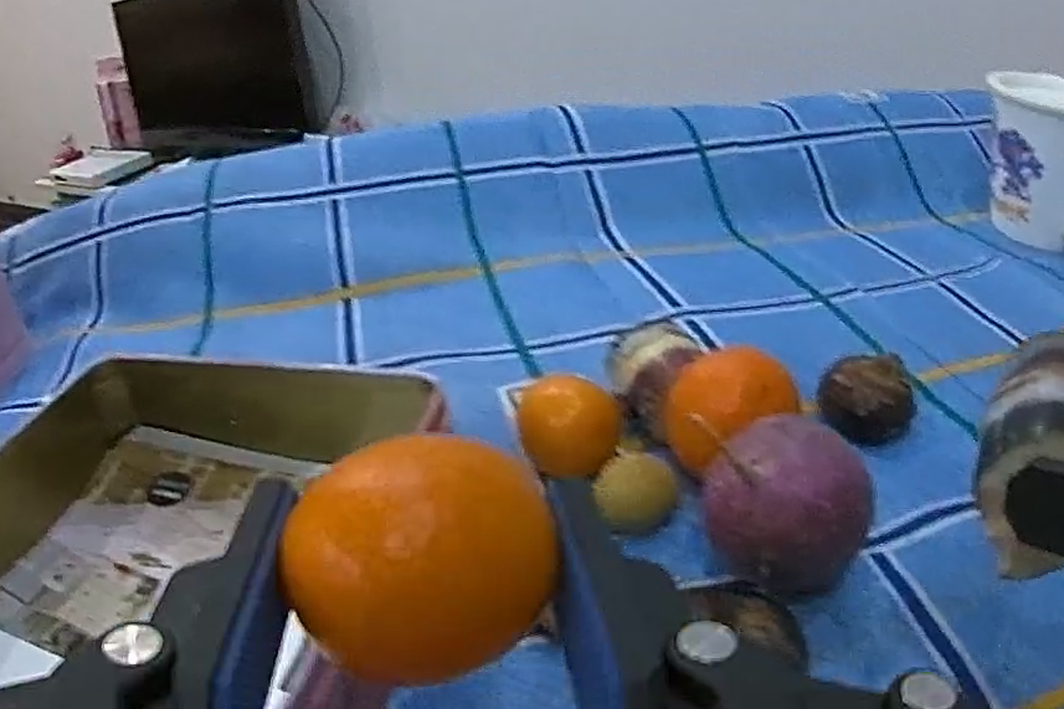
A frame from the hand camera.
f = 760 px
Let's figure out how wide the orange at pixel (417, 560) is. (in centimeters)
Something like 3.7 cm.
